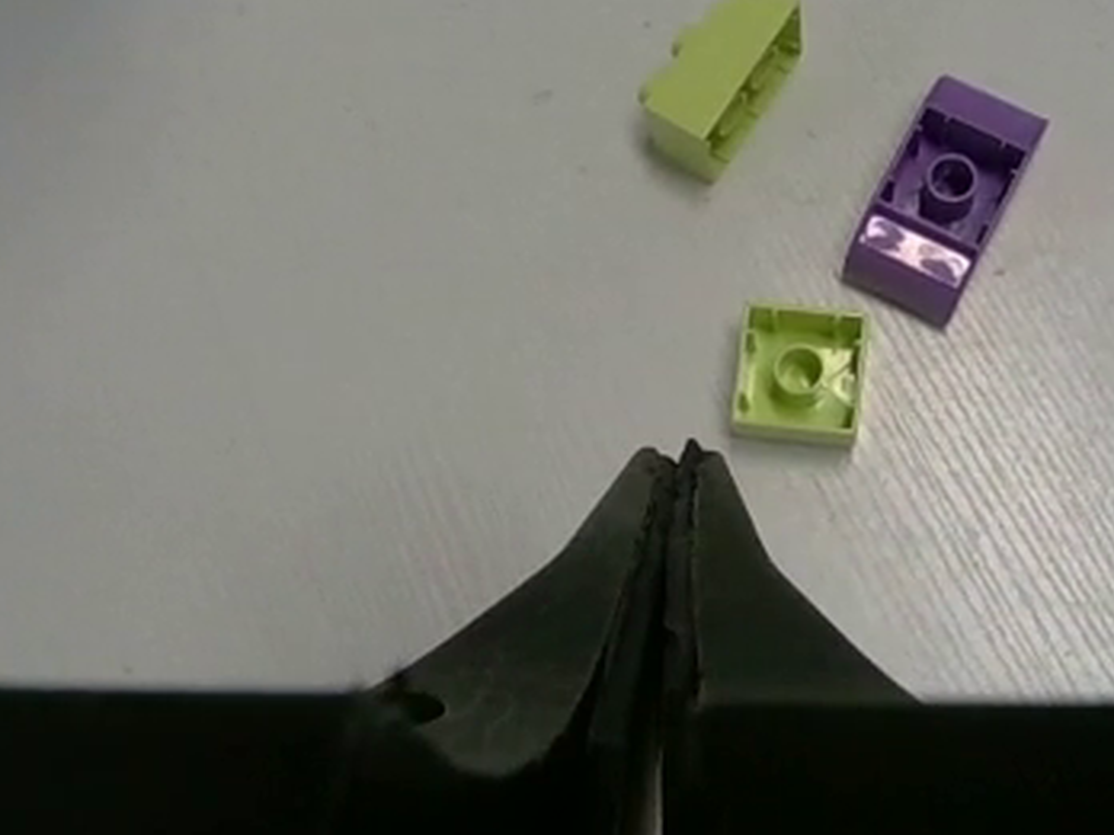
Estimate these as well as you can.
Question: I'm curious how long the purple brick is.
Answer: 6.0 centimetres.

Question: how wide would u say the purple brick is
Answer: 3.1 centimetres.

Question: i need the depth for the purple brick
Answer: 32.1 centimetres.

